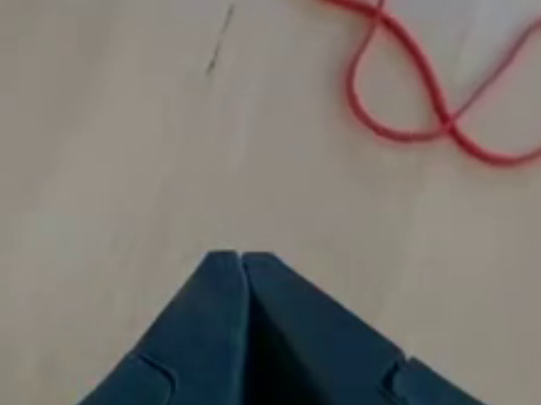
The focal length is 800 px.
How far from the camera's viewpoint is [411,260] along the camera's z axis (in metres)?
0.218

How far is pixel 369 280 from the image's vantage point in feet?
0.700

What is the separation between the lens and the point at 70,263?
7.51 inches

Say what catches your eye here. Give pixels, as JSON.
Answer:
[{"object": "red band", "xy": [445, 127]}]

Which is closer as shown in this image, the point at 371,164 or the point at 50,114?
the point at 50,114

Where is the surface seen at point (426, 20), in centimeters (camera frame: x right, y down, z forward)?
(4.4, -5.3, 23.9)

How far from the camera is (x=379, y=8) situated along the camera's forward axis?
0.767 ft

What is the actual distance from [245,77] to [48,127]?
0.055m

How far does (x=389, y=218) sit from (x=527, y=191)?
43 mm

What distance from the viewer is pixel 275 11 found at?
22.6 cm

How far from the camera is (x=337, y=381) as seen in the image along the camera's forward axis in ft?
0.238

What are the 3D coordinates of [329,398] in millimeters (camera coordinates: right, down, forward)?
(5, 16, 69)

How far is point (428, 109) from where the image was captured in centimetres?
23.2

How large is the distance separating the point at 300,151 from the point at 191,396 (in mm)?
153

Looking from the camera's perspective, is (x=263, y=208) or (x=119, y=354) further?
(x=263, y=208)

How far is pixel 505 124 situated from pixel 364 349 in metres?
0.172

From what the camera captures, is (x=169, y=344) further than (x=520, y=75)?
No

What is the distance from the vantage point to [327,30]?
0.229 meters
